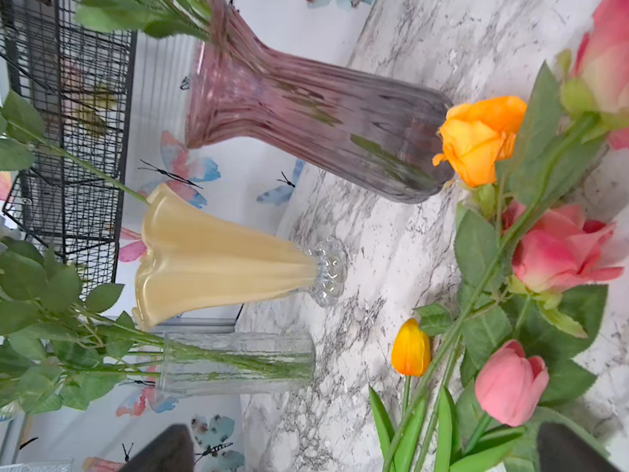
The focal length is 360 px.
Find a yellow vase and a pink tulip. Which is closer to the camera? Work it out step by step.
Yellow vase: pixel (211, 262), depth ~ 37.1 cm
Pink tulip: pixel (512, 378), depth ~ 21.5 cm
Comparison: 21.5 < 37.1
Answer: pink tulip
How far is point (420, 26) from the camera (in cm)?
39.9
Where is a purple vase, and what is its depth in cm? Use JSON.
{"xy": [351, 121], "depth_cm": 28.2}
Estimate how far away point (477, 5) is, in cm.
33.0
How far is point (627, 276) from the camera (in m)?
0.21
